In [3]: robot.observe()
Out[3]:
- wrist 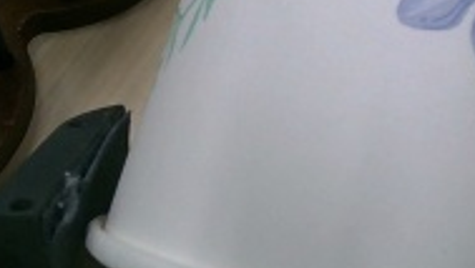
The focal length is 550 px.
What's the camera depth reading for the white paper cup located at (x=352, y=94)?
5.3 centimetres.
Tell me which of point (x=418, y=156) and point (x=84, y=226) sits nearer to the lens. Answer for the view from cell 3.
Point (x=418, y=156).
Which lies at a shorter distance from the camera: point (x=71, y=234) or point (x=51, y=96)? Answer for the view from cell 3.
Point (x=71, y=234).
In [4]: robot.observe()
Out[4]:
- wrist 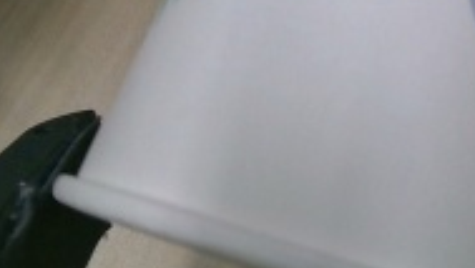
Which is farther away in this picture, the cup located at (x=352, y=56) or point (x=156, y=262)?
Point (x=156, y=262).
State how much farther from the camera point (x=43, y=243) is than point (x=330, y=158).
2.3 centimetres.
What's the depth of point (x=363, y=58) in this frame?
5.1 centimetres.
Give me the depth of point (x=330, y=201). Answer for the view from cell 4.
4.8 centimetres.
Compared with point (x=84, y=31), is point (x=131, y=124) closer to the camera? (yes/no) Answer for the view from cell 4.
Yes.
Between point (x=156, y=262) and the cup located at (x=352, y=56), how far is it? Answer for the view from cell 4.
11.0 centimetres.
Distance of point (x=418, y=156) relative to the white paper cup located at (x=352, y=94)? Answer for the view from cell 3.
0.9 centimetres.
